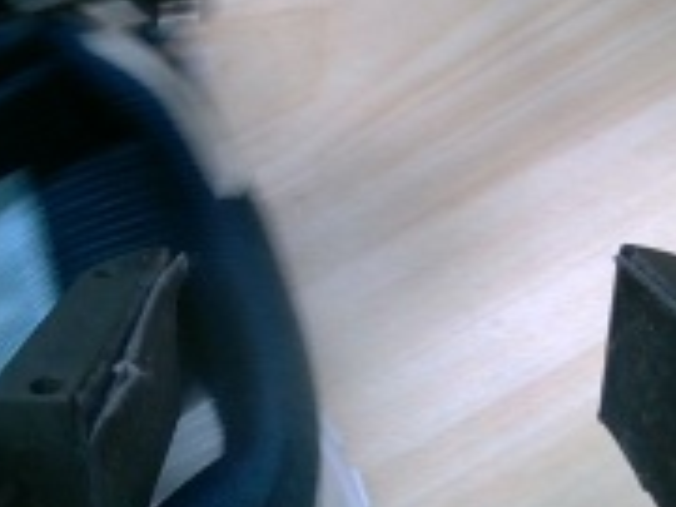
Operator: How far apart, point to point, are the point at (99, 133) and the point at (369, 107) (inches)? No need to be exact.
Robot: 3 inches
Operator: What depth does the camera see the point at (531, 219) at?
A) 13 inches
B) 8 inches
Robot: B
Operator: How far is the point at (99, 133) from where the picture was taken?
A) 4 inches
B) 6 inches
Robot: B
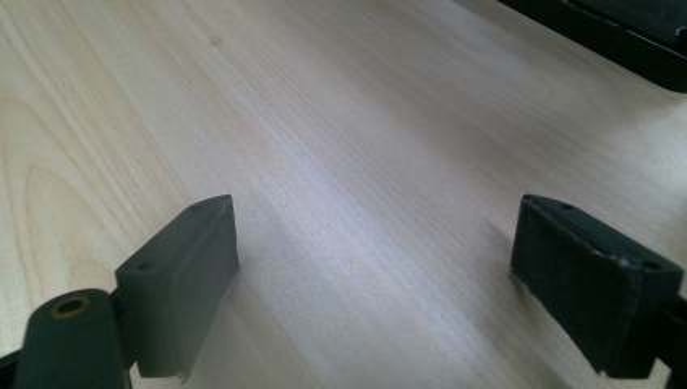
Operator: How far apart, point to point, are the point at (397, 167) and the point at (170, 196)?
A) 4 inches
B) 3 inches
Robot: B
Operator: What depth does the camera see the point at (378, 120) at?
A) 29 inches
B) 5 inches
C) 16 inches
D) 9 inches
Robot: B
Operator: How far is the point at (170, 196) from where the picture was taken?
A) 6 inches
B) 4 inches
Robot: B
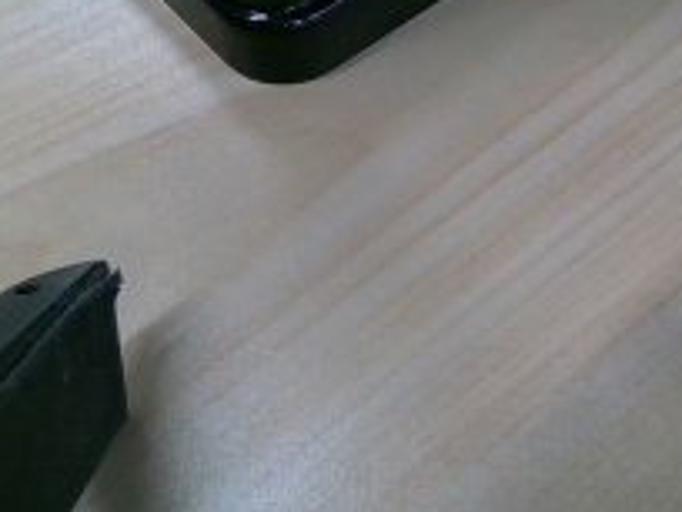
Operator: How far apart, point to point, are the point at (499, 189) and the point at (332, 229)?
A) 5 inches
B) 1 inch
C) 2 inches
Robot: B
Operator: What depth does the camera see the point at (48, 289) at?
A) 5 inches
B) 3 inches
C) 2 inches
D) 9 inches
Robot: B
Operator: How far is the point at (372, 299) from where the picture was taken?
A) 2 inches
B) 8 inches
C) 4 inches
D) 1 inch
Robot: C
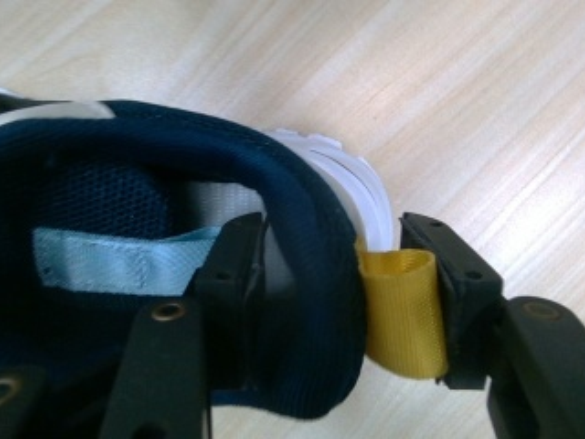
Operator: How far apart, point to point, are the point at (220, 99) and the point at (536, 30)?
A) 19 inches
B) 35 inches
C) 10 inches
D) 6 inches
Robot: D
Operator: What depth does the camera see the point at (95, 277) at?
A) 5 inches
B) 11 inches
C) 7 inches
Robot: A
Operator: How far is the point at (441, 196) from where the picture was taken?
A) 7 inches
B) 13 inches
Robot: A
